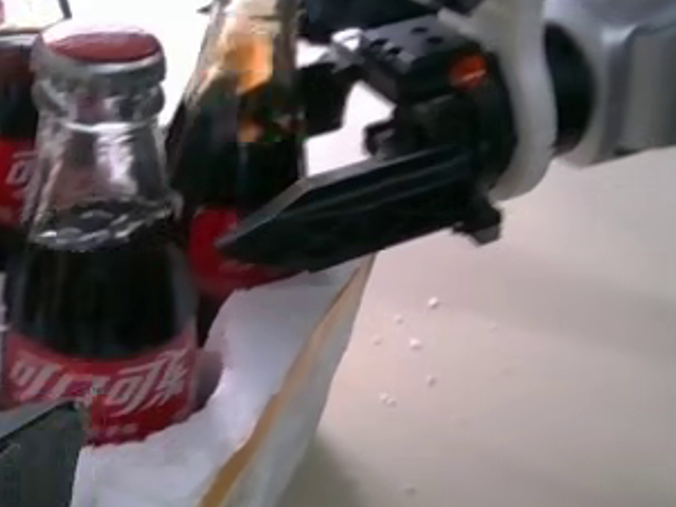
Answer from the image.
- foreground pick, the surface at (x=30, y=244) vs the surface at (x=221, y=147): The surface at (x=30, y=244)
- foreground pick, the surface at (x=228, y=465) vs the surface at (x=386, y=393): The surface at (x=228, y=465)
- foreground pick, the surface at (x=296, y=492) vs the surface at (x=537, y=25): The surface at (x=537, y=25)
